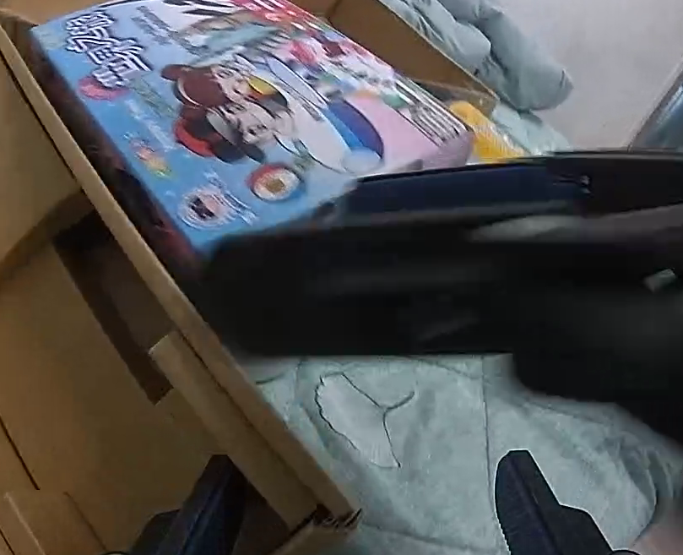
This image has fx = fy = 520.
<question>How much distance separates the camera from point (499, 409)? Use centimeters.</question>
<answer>28.2 centimeters</answer>
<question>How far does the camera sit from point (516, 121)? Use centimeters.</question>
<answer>79.3 centimeters</answer>
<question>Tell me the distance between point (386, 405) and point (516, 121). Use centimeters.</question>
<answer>68.3 centimeters</answer>
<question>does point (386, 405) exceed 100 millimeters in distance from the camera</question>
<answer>yes</answer>
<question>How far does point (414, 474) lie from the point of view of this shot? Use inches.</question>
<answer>8.9 inches</answer>
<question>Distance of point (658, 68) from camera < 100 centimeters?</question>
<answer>no</answer>
